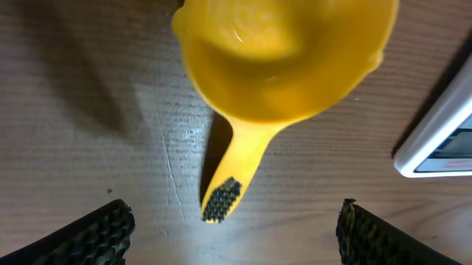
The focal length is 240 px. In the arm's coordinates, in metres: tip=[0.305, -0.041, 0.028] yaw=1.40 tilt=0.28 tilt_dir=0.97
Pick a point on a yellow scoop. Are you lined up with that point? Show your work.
Yellow scoop: pixel (279, 54)
Where the gripper would land: (222, 174)
Offset right in the picture ≈ 0.028 m
Offset up in the picture ≈ 0.054 m
Picture right, in the arm's axes = (cos(yaw), sin(yaw)) = (cos(1.40), sin(1.40)) = (0.170, 0.985)
Picture up, in the arm's axes = (-sin(yaw), cos(yaw)) = (-0.985, 0.170)
Move = offset right × picture right + offset up × picture up = 0.028 × (0.170, 0.985) + 0.054 × (-0.985, 0.170) = (-0.048, 0.037) m
Goal = tip + move = (0.305, -0.041) + (-0.048, 0.037) = (0.257, -0.004) m
Length of the move = √((-0.048)² + 0.037²) = 0.061 m
Lined up (within 0.02 m)? 0.061 ≥ 0.02, so no
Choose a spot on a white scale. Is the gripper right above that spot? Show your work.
White scale: pixel (433, 154)
Where the gripper would land: (222, 174)
Offset right in the picture ≈ 0.129 m
Offset up in the picture ≈ -0.009 m, ignoring height (the point only appears above the landing spot because of the viewpoint)
Picture right, in the arm's axes = (cos(yaw), sin(yaw)) = (cos(1.40), sin(1.40)) = (0.170, 0.985)
Picture up, in the arm's axes = (-sin(yaw), cos(yaw)) = (-0.985, 0.170)
Move = offset right × picture right + offset up × picture up = 0.129 × (0.170, 0.985) + (-0.009) × (-0.985, 0.170) = (0.031, 0.126) m
Goal = tip + move = (0.305, -0.041) + (0.031, 0.126) = (0.336, 0.085) m
Length of the move = √(0.031² + 0.126²) = 0.130 m
Lined up (within 0.02 m)? 0.130 ≥ 0.02, so no
